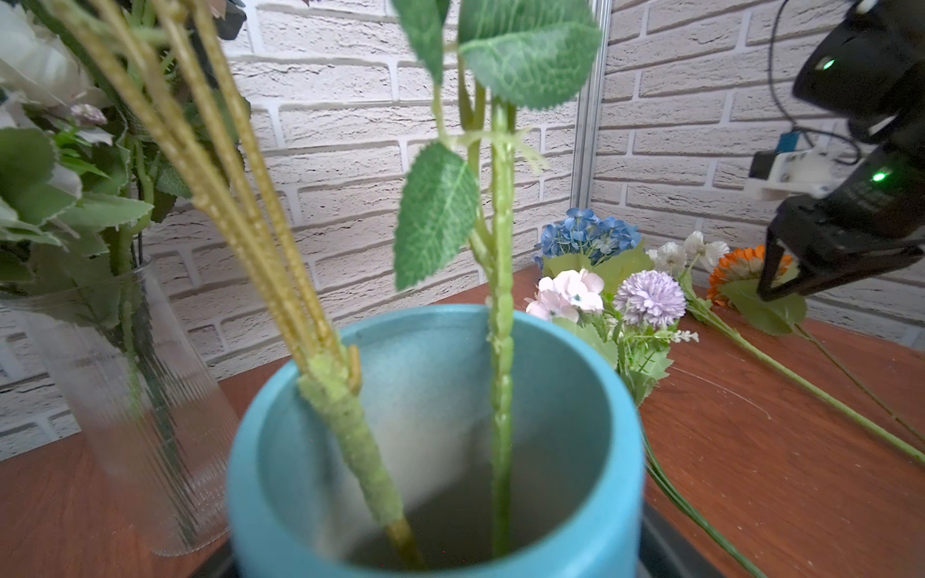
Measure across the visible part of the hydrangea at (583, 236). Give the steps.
True span: about 16.1 cm
Opposite edges: (540, 238), (639, 234)
Span in pixels = sqrt((639 - 540)^2 + (238 - 234)^2) = 99 px
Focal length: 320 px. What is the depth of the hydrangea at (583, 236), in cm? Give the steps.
Distance from the camera = focal length * true span / span in pixels = 320 * 16.1 / 99 = 52.0 cm
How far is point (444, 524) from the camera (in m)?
0.10
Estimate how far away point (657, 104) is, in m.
0.58
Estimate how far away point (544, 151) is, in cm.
65.4
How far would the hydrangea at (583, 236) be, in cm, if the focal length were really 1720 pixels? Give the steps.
Distance from the camera = focal length * true span / span in pixels = 1720 * 16.1 / 99 = 279.7 cm
